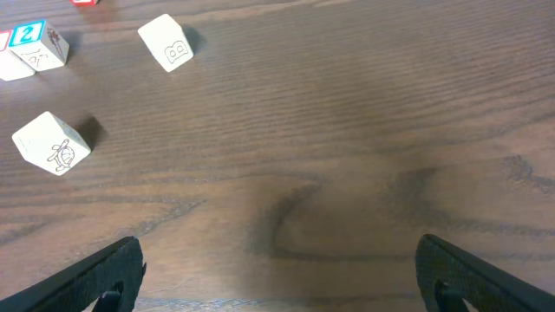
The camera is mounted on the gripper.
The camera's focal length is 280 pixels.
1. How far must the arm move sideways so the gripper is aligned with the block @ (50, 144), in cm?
Left by 15.8 cm.
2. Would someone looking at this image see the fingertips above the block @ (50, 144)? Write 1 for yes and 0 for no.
0.
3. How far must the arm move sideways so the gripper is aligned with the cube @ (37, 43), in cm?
Left by 21.2 cm.
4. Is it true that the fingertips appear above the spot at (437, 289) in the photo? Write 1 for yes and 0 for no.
1.
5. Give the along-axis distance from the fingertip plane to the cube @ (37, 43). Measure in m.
0.193 m.
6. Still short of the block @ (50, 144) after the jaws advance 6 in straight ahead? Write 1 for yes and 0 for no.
0
